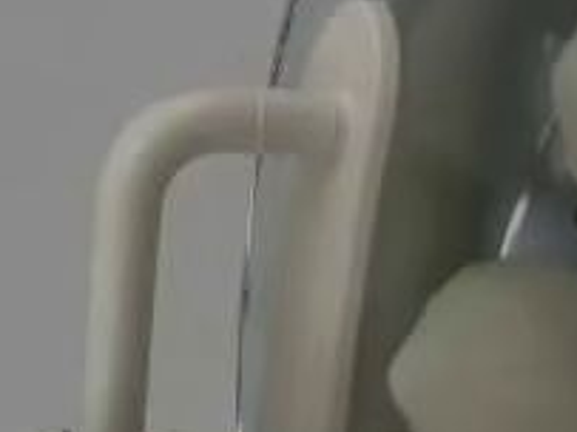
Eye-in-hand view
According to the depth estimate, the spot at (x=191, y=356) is 53.7 centimetres from the camera.
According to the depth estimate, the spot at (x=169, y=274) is 53.2 centimetres from the camera.
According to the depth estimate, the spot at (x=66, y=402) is 52.4 centimetres from the camera.
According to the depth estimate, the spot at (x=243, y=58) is 52.8 centimetres from the camera.
